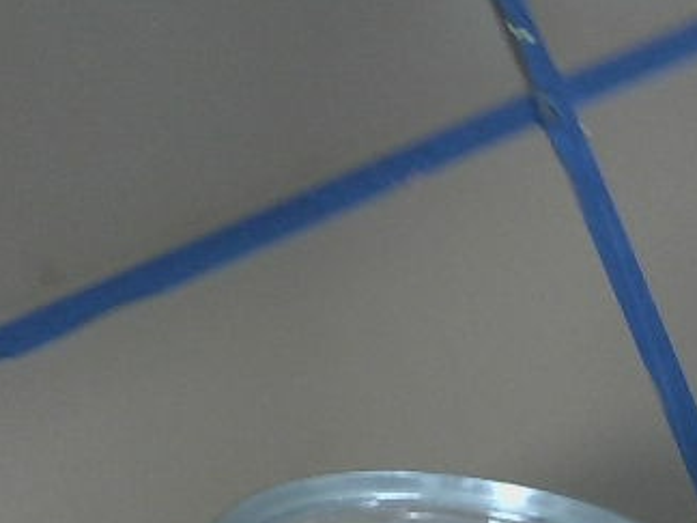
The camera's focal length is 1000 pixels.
What's the depth of the spot at pixel (203, 425) in this frame, in m? Round it. Leave out the unit. 0.28
I'm wondering how far the spot at pixel (278, 418) is from the spot at pixel (285, 3). (Unit: m) Round it. Leave out the unit. 0.12
I'm checking: the spot at pixel (285, 3) further than 0.1 meters from the camera? yes
Let me check the distance from the spot at pixel (254, 280) to the spot at pixel (558, 76). (Unit: m) Round it. Leave out the unit. 0.10
